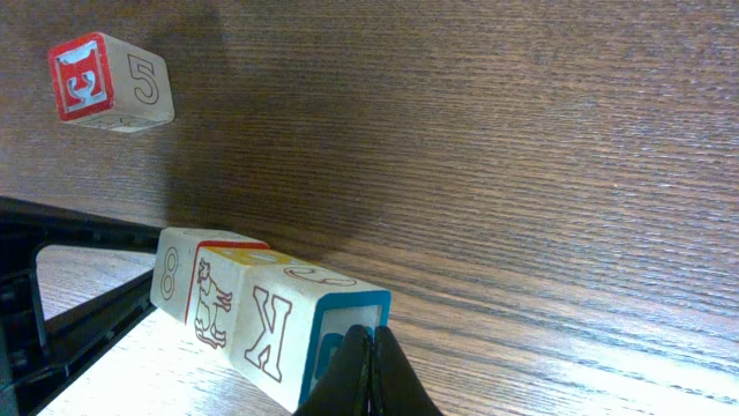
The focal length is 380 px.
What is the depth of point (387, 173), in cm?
14.6
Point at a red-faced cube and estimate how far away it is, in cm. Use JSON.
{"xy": [109, 75], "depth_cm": 14.2}
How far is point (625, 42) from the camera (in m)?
0.122
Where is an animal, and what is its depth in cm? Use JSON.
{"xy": [214, 299], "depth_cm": 11.6}
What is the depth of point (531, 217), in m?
0.133
